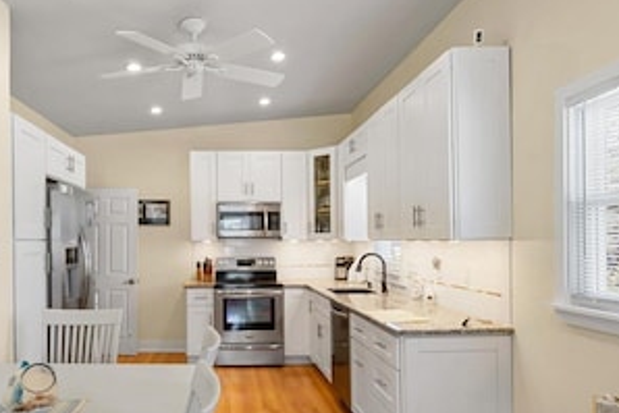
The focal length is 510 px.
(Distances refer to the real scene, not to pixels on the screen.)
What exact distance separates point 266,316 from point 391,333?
8.73 feet

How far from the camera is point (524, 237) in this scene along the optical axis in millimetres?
2867

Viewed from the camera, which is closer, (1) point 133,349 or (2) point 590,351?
(2) point 590,351

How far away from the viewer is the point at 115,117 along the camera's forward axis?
537cm

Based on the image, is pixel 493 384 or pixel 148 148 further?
pixel 148 148

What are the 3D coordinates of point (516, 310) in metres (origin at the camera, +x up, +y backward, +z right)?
(-0.58, -2.93, 1.08)

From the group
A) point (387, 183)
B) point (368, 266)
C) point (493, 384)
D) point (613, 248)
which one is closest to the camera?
point (613, 248)

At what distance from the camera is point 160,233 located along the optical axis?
6.05 meters

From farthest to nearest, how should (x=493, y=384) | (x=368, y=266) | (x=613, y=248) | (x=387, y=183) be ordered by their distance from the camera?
(x=368, y=266) → (x=387, y=183) → (x=493, y=384) → (x=613, y=248)

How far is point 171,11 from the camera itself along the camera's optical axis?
10.1 feet

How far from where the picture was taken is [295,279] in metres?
6.13

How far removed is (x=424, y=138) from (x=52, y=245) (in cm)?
254

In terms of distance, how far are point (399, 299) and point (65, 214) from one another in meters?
2.82

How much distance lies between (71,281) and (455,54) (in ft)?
9.64

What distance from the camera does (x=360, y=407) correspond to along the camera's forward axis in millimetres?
3600

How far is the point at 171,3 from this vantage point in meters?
2.98

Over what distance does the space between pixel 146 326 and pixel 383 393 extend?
12.2ft

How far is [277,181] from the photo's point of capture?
5.82m

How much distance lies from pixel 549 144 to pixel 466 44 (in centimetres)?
112

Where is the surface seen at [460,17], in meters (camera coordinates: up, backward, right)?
(1.23, -3.58, 0.94)

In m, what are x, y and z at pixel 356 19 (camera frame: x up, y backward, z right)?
(1.26, -3.59, 0.27)

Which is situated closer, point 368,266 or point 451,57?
point 451,57

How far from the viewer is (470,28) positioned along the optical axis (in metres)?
3.44
